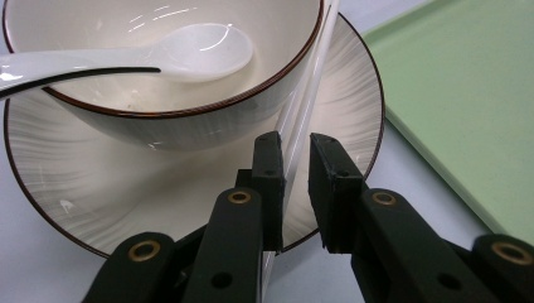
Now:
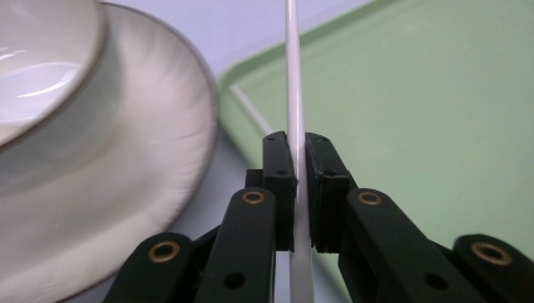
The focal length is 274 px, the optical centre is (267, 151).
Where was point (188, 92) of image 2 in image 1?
[334, 58]
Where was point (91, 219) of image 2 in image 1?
hidden
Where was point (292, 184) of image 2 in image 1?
on the gripper
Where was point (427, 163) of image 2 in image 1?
out of view
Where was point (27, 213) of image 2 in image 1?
[189, 174]
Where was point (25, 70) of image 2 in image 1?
[185, 29]
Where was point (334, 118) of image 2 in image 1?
[467, 89]
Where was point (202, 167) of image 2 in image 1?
[382, 126]
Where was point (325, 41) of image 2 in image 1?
[443, 13]
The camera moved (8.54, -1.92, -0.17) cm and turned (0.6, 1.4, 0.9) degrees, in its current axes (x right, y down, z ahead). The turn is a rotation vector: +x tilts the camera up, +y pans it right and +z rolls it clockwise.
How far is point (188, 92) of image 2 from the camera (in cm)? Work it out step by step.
Match in image 1: (334, 58)
Lens distortion: small
Without the rotation = (334, 58) rotated by (-0.6, -1.4, -0.9) degrees = (325, 61)
Shift in x = 325 - 188 = 137 px
Pixels from centre = 325 - 267 = 58 px
Depth = (focal length * move right - pixels from centre * move ahead) / shift = (274 * 8.54 - 58 * (-0.17)) / 137 = (2339.96 - (-9.86)) / 137 = 2349.82 / 137 = 17.2 cm
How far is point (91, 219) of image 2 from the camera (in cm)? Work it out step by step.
Match in image 1: hidden, so can't triangulate
Depth ~ 14.8 cm
